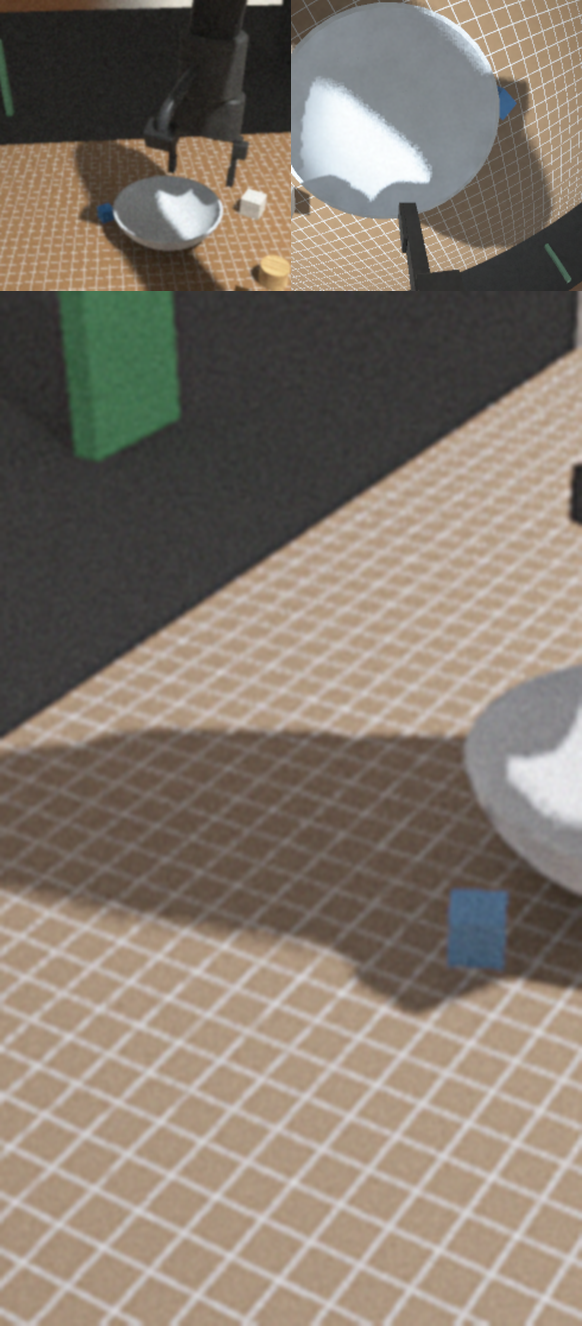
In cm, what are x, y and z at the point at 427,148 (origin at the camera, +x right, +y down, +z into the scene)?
(-0.7, 0.3, 17.9)

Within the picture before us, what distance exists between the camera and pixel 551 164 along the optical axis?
0.791 feet

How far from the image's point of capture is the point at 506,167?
0.221 meters

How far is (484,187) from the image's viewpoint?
0.224 meters

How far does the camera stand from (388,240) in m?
0.225

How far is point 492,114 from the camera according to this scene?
147 mm

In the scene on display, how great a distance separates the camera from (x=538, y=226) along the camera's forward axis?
291 millimetres

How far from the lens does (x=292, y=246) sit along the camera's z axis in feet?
0.657

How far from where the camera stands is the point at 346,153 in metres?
0.161

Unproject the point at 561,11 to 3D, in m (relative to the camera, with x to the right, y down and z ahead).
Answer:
(0.126, -0.119, 0.168)

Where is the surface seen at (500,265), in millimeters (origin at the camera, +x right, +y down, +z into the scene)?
(610, 1019, 1750)

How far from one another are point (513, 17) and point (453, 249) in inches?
9.95

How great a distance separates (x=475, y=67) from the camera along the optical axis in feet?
0.447
